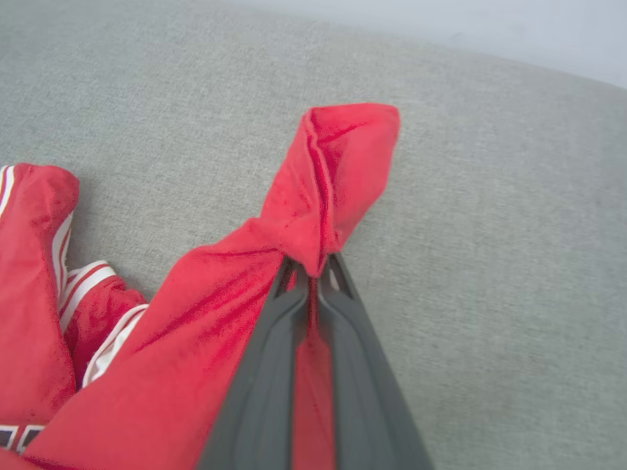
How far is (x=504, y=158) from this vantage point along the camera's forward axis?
0.788 ft

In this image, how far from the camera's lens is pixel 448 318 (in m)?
0.193

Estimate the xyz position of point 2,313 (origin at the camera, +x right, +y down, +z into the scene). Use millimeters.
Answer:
(-164, 42, 160)

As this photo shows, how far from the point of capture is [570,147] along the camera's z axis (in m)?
0.251

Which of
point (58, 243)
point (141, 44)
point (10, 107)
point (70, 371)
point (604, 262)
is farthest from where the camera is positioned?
point (141, 44)

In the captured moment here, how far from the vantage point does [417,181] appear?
227 millimetres

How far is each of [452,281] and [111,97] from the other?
28.5 centimetres

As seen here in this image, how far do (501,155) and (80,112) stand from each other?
1.062 ft

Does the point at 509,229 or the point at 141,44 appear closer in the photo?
the point at 509,229

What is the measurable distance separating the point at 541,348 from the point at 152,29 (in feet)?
1.295

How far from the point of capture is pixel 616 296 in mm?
206

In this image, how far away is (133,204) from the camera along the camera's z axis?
0.209 m

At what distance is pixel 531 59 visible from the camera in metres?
0.428

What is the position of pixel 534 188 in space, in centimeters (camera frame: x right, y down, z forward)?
(16.1, -3.4, 23.1)

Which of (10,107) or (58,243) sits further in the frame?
(10,107)

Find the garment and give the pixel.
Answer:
[206,326]

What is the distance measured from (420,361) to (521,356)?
0.203 ft

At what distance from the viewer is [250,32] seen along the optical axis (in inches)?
11.28
